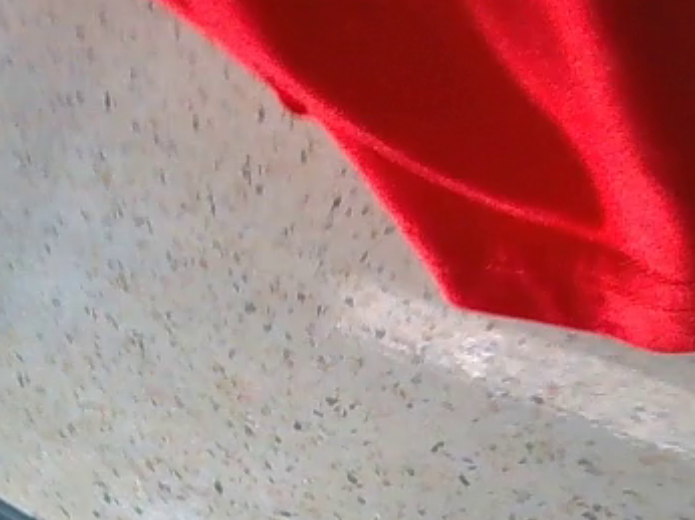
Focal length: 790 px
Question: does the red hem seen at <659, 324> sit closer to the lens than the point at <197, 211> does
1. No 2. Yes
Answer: 2

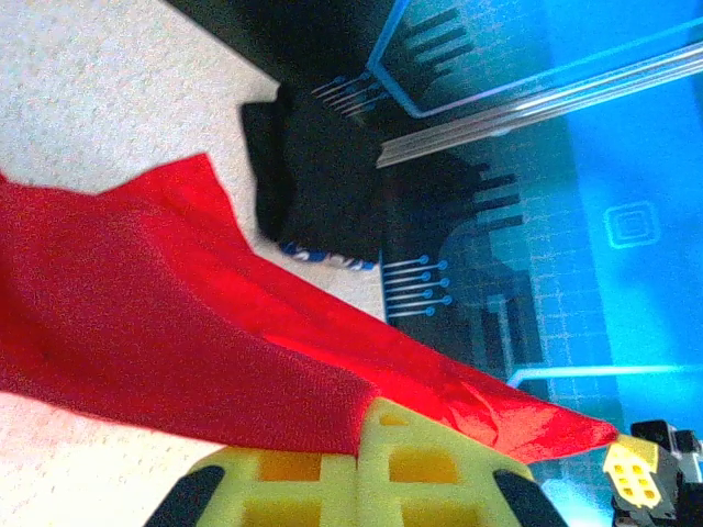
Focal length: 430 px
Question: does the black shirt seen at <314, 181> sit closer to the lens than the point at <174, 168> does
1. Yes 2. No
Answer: 2

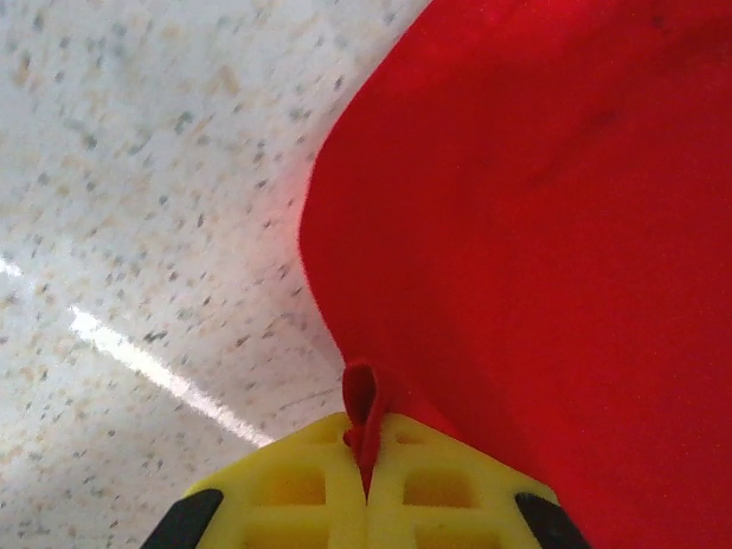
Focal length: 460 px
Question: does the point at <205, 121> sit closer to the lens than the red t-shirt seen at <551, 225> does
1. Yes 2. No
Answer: 1

